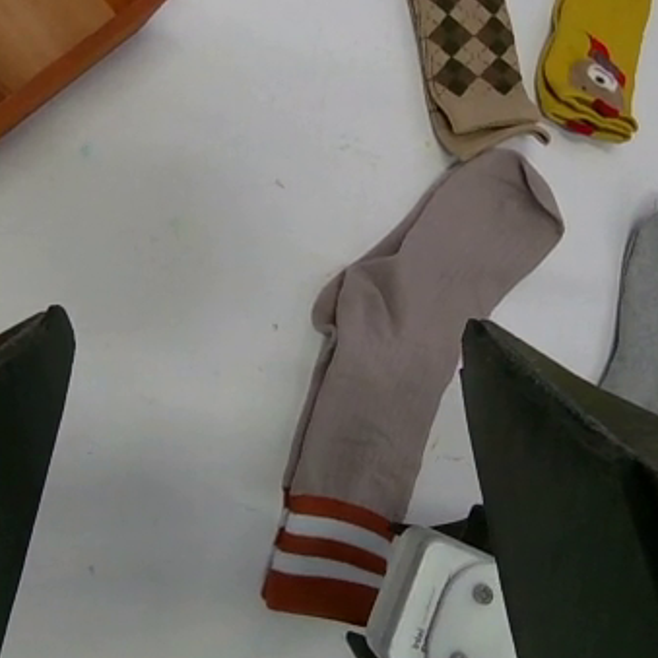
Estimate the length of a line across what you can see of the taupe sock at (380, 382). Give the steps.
Real size ≈ 28.2 cm
Endpoints: (268, 600), (499, 151)
Size in pixels = √((499 - 268)² + (600 - 151)²) = 505 px
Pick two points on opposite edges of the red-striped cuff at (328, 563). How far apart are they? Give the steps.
Real size ≈ 5.6 cm
Endpoints: (314, 616), (344, 503)
Size in pixels = √((344 - 314)² + (616 - 503)²) = 117 px
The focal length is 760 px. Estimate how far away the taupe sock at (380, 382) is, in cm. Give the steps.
Depth = focal length · real size / size in pixels = 760 · 28.2 / 505 = 42.4 cm
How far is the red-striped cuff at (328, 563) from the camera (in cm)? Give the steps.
Depth = focal length · real size / size in pixels = 760 · 5.6 / 117 = 36.4 cm
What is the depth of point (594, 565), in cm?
8.2
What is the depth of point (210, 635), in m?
0.360
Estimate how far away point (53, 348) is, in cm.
13.8
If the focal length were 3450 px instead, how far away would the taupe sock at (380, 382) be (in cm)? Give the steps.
Depth = focal length · real size / size in pixels = 3450 · 28.2 / 505 = 192.7 cm
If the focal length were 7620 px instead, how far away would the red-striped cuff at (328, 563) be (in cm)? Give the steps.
Depth = focal length · real size / size in pixels = 7620 · 5.6 / 117 = 364.7 cm
